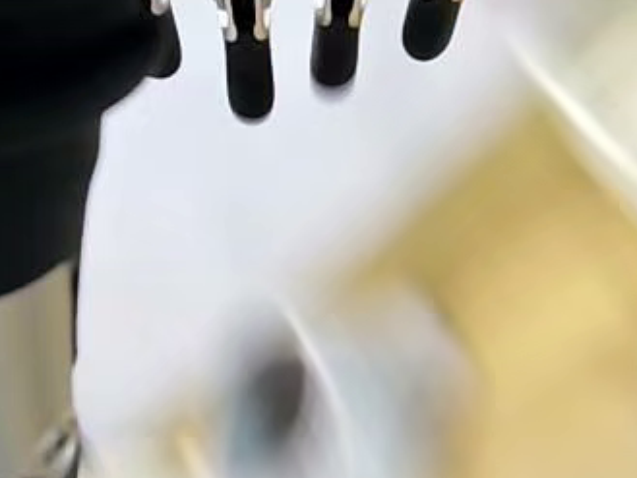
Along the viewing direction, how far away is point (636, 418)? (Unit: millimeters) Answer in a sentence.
The estimated depth of point (636, 418) from the camera is 391 mm.

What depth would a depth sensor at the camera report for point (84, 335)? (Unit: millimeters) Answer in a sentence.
The image puts point (84, 335) at a depth of 513 mm.

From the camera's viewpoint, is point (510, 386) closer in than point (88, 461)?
Yes

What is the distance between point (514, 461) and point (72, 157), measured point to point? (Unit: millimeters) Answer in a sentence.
The Euclidean distance from point (514, 461) to point (72, 157) measures 408 mm.

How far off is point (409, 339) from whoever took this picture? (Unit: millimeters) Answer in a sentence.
As far as I can tell, point (409, 339) is 419 mm from the camera.

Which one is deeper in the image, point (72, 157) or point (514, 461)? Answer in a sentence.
Of the pair point (514, 461) and point (72, 157), the one farther out is point (514, 461).

